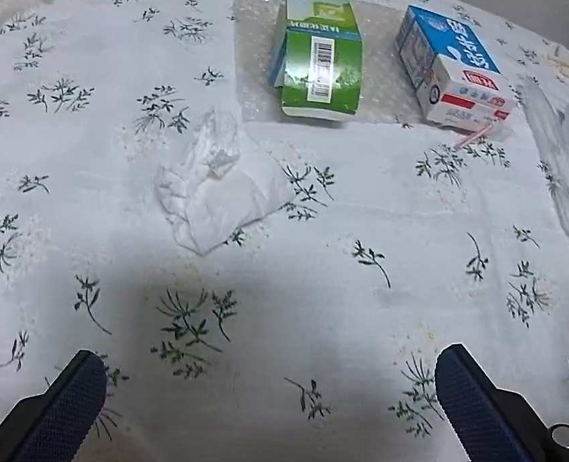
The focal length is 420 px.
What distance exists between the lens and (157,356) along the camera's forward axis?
167mm

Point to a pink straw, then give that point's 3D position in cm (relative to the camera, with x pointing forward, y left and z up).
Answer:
(473, 136), at (28.7, -14.3, 7.2)

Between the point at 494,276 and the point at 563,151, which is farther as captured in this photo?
the point at 563,151

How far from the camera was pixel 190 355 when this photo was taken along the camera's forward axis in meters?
0.171

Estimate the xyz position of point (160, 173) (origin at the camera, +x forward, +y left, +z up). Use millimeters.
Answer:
(218, 67, 31)

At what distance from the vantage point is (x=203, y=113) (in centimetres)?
25.0

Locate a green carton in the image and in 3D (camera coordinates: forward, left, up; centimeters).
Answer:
[319, 60], at (23.5, -2.1, 10.2)

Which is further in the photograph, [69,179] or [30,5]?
[30,5]

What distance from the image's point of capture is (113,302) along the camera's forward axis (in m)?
0.175

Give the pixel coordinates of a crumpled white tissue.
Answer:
[217, 178]

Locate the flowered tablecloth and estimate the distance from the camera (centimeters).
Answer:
(207, 353), 17.3 centimeters

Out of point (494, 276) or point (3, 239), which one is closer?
point (3, 239)

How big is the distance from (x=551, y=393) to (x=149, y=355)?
0.717 ft

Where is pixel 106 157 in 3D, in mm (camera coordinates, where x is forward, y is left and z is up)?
(218, 101, 42)

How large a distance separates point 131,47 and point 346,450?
29.9 cm

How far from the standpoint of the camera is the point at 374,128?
27.6cm

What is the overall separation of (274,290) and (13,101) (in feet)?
0.712

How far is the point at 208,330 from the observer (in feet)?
0.586

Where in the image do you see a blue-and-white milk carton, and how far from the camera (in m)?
(456, 67), 0.261 m

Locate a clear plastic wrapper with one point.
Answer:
(560, 161)

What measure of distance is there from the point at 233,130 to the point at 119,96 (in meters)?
0.097

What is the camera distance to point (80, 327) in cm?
16.4

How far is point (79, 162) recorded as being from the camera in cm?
21.3
